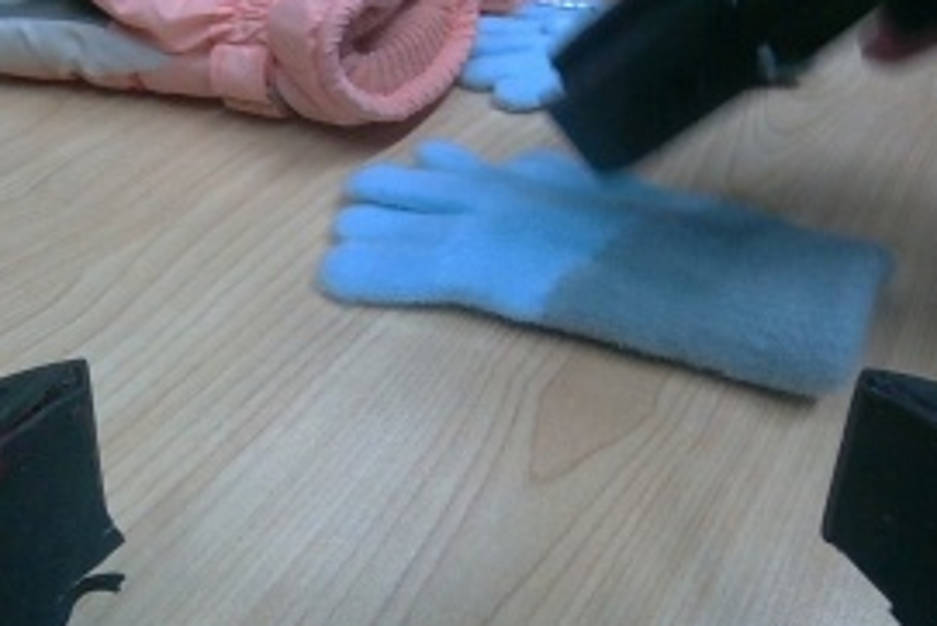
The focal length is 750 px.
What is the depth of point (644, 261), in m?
0.179
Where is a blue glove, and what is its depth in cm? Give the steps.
Position in the image: (651, 271)
Edges: (345, 206), (870, 314)
Size in pixels = sqrt((870 - 345)^2 + (314 - 206)^2) = 536 px
True size ≈ 13.0 cm
Depth = focal length * true size / size in pixels = 750 * 13.0 / 536 = 18.2 cm
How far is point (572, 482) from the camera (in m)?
0.149
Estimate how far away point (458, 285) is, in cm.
18.0
